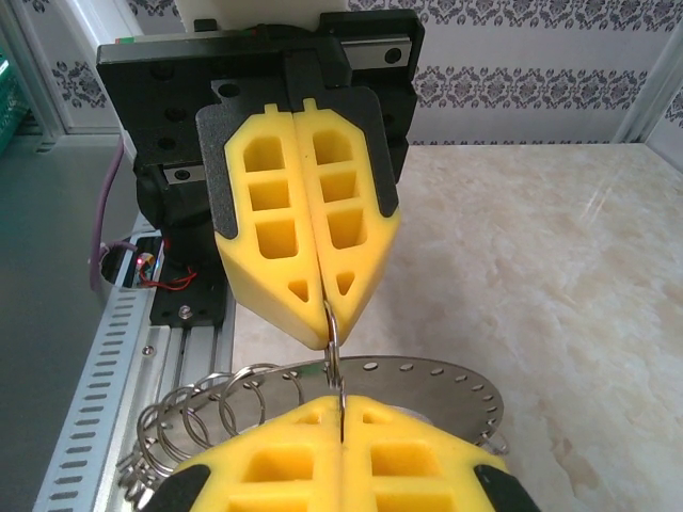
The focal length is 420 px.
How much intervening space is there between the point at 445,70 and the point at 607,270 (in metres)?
0.403

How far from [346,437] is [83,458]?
33.6 centimetres

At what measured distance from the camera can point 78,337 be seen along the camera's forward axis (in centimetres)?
39.2

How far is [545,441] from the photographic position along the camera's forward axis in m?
0.349

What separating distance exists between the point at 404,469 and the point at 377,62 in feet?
0.418

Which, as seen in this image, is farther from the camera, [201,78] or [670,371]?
[670,371]

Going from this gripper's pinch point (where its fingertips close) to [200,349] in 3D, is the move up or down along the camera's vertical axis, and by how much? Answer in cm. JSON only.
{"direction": "down", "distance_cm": 4.8}

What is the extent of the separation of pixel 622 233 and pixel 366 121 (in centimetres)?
57.5

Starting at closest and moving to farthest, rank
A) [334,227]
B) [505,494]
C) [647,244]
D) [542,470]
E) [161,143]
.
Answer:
[505,494]
[334,227]
[161,143]
[542,470]
[647,244]

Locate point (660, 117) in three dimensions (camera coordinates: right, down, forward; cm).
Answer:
(58.4, -26.2, 76.1)

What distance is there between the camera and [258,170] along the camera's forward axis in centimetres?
11.9

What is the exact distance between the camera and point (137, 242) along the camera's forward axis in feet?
1.612

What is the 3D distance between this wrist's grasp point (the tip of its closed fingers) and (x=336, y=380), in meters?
0.015

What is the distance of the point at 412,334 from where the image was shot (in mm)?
420

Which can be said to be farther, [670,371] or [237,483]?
[670,371]

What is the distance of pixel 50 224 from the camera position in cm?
50.1

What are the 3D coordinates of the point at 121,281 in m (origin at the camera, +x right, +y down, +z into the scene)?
(-0.237, 0.022, 0.448)

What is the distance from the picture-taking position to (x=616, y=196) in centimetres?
62.3

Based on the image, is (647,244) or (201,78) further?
(647,244)

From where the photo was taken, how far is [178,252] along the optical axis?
42.9 centimetres

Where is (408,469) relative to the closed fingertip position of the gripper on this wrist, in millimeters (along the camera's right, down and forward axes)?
(11, 1, -20)

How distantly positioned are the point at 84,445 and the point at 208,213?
0.216 meters

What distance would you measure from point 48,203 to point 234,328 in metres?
0.324

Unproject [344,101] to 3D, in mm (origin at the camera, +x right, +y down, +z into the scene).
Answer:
(1, -45, 120)

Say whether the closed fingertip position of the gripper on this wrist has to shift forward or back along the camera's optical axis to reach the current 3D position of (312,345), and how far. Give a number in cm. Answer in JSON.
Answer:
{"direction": "forward", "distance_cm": 2.0}

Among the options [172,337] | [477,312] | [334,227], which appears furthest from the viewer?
[477,312]

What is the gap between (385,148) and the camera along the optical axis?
0.119 metres
